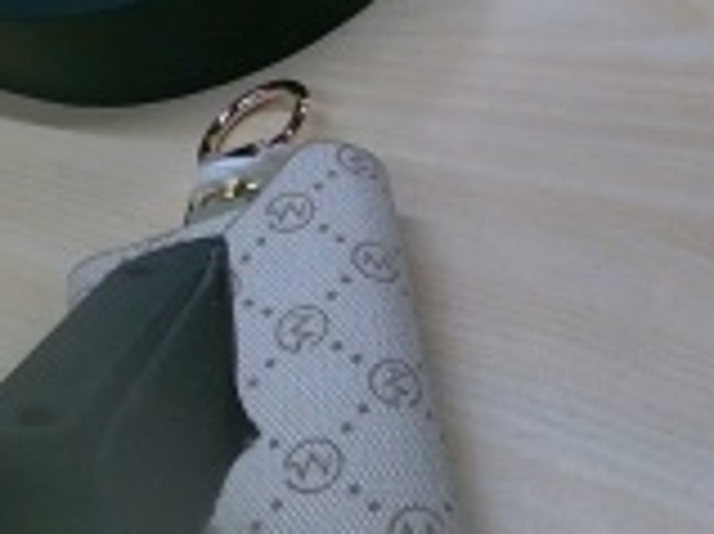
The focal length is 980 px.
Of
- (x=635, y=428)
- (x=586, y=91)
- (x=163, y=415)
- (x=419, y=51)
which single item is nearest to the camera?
(x=163, y=415)

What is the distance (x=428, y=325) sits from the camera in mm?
181

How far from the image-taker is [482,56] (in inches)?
8.47

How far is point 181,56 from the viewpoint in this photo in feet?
0.75

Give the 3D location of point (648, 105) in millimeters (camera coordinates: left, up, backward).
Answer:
(-60, 33, -192)

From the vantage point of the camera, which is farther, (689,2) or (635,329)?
(689,2)

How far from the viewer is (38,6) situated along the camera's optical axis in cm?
27.9

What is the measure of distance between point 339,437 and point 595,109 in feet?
0.30

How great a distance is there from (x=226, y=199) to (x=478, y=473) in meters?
0.08

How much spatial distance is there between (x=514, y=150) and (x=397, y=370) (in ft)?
0.21

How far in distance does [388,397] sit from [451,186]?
0.203ft

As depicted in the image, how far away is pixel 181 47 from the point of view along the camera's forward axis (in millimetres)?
227

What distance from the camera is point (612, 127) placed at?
192 millimetres

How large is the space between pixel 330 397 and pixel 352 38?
11.2 cm

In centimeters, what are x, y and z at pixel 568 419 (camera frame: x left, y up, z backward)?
(-3.6, -2.6, -16.2)

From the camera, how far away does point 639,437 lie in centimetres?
15.6

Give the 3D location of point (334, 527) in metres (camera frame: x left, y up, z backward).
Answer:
(0.003, -0.035, -0.135)

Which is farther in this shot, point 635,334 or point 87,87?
point 87,87

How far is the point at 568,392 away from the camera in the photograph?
0.539 ft

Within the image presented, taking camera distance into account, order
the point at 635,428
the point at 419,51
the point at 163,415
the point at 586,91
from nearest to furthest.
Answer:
1. the point at 163,415
2. the point at 635,428
3. the point at 586,91
4. the point at 419,51

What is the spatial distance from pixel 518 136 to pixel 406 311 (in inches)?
2.16

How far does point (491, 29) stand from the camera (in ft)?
0.72

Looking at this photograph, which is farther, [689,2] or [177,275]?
[689,2]
